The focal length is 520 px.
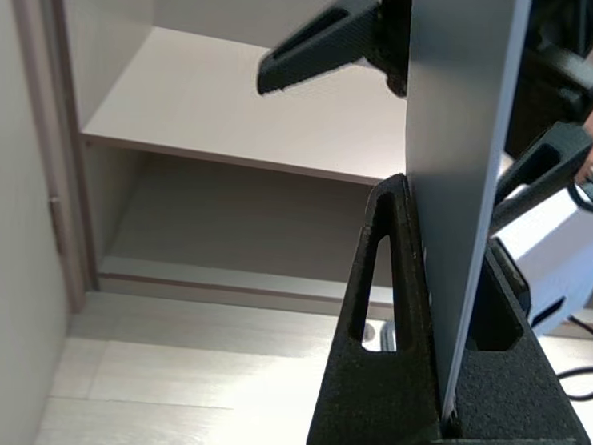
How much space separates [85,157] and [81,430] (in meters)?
0.462

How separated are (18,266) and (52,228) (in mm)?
150

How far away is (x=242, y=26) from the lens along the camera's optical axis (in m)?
1.229

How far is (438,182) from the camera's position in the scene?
94 mm

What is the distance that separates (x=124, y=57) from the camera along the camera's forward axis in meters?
1.049

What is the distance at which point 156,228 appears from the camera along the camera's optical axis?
3.991 ft

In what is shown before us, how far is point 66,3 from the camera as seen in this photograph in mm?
751

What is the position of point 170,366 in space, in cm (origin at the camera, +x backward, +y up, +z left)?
(-104.4, -27.7, 24.1)

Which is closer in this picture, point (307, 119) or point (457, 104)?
point (457, 104)

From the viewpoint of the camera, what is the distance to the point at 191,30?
1238 mm

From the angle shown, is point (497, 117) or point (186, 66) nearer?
point (497, 117)

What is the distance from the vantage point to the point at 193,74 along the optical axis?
3.620 ft

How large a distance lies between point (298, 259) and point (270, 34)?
536mm

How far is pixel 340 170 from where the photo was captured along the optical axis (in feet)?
3.104

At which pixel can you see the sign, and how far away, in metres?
[468, 121], 0.070 metres

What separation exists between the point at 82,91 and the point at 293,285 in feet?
1.880

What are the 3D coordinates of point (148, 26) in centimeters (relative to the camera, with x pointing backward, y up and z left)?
(-118.2, 43.1, 32.2)
